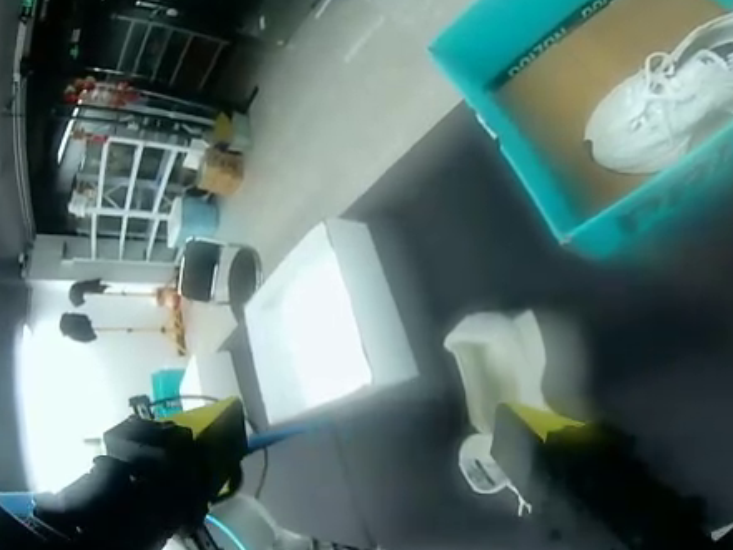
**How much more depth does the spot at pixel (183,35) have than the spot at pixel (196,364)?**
240 centimeters

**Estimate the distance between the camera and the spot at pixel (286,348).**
66 centimeters

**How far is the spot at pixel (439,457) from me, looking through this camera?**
50 centimeters

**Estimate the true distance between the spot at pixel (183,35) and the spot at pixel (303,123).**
314 centimeters

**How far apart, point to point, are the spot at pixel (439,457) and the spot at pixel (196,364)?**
88 centimeters

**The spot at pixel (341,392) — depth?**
53 centimeters

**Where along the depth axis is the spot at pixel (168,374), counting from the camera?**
156 centimeters

